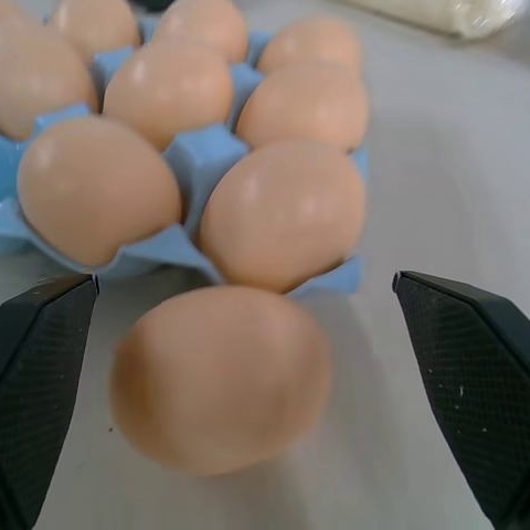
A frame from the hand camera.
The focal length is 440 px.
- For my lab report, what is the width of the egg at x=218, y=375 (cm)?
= 4.4
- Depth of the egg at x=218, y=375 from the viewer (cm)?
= 8.2
